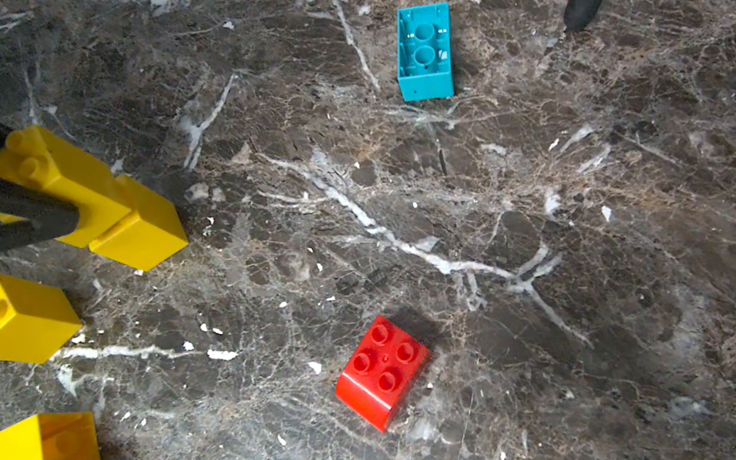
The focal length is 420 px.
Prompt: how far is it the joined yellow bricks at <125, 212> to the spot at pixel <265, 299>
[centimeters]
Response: 8.0cm

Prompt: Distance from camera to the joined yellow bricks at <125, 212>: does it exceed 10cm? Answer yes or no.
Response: yes

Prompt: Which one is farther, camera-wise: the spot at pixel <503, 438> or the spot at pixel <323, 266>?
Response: the spot at pixel <323, 266>

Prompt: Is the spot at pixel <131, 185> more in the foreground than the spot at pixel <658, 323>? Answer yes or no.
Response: no

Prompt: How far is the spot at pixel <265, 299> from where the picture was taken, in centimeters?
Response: 26.2cm

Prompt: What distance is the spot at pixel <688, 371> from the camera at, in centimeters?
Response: 18.0cm

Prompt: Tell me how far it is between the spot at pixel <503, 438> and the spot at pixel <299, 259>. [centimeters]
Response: 15.2cm

